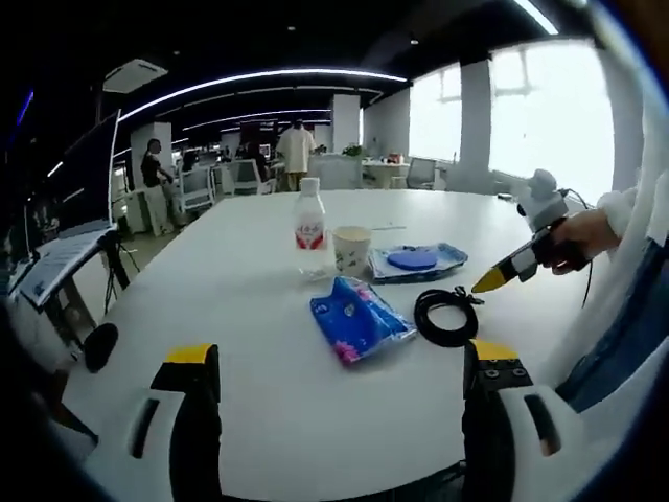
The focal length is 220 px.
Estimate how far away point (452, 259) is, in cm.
42.5
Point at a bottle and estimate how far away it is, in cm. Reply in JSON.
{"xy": [309, 226], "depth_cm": 34.7}
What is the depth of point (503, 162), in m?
2.058
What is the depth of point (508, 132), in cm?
183.2
